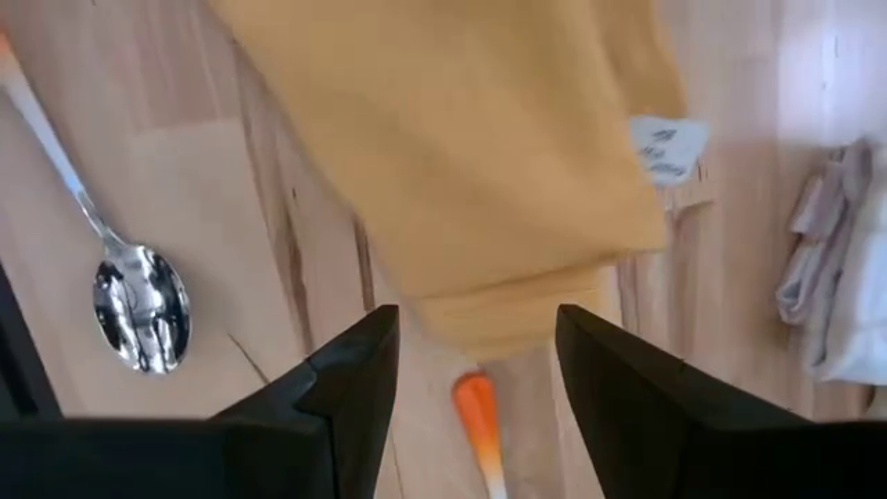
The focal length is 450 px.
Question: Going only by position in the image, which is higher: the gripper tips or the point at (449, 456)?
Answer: the gripper tips

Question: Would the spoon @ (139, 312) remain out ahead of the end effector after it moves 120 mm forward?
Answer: no

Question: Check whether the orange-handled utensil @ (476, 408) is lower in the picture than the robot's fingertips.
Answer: yes

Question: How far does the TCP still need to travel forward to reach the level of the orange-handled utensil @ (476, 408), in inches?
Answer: ~4.2 in

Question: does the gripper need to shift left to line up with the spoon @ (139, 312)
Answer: yes

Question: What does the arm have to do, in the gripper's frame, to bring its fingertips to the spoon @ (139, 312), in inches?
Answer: left by 5.2 in, down by 1.2 in, forward by 2.4 in

